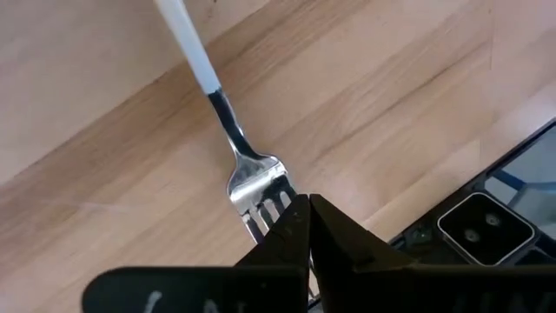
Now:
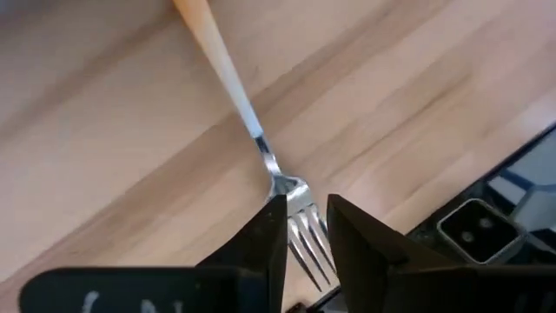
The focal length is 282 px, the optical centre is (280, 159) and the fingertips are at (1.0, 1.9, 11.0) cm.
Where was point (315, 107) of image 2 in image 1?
[296, 64]
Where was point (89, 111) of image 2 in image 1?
out of view
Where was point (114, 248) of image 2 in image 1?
[27, 241]
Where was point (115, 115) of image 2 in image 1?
out of view
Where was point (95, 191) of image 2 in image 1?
out of view
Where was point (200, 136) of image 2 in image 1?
[135, 92]
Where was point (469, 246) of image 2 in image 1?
[473, 246]
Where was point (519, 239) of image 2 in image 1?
[533, 238]
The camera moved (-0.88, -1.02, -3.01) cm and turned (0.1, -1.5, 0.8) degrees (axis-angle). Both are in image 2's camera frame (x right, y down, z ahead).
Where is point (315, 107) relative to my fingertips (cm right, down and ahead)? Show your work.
In image 1: (296, 64)
Lens distortion: small
Corrected for the turn = (296, 64) rotated by (-0.1, 1.5, -0.8) degrees = (302, 64)
Shift in y = 64 − 107 = -43 px
Pixels from centre = 64 − 159 = -95 px
Depth = (focal length × move down − pixels from centre × move ahead) ÷ shift = (282 × (-1.02) − (-95) × (-3.01)) ÷ (-43) = (-287.64 − 285.95) ÷ (-43) = -573.59 ÷ (-43) = 13.3 cm
Right of the camera = (x − centre x) × depth ÷ focal length = (315 − 280) × 13.3 ÷ 282 = 1.7 cm
Down from the camera = (y − centre y) × depth ÷ focal length = (107 − 159) × 13.3 ÷ 282 = -2.5 cm
From the fingertips = (right, down, depth) − fingertips = (1.7, -2.5, 13.3) − (1.0, 1.9, 11.0) = (0.7, -4.4, 2.3) cm
Between the fingers? no
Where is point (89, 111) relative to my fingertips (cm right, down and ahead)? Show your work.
In image 1: out of view, so can't triangulate
Depth by eye ≈ 9.7 cm
Right of the camera = (x − centre x) × depth ÷ focal length = (89 − 280) × 9.7 ÷ 282 = -6.6 cm
Down from the camera = (y − centre y) × depth ÷ focal length = (111 − 159) × 9.7 ÷ 282 = -1.7 cm
From the fingertips = (right, down, depth) − fingertips = (-6.6, -1.7, 9.7) − (1.0, 1.9, 11.0) = (-7.6, -3.6, -1.3) cm
Between the fingers? no
